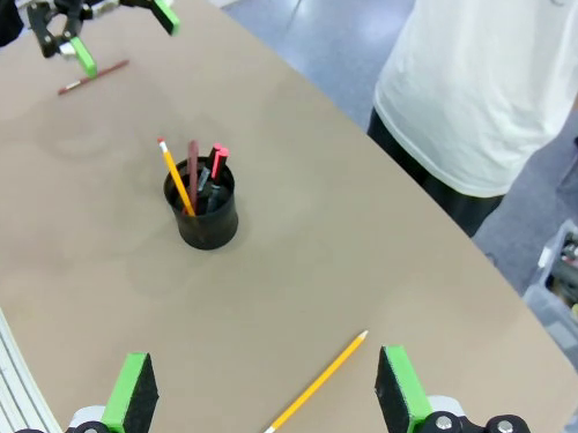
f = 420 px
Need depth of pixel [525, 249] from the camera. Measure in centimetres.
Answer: 164.1 cm
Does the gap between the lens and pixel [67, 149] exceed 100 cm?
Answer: no
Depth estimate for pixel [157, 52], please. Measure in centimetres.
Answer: 71.6 cm
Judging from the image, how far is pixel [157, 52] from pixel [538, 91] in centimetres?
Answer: 64.7 cm
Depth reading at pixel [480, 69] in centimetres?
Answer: 56.4 cm
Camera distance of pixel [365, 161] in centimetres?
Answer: 62.7 cm
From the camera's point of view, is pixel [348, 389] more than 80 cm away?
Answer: no
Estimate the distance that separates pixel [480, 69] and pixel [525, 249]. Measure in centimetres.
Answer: 136.0 cm
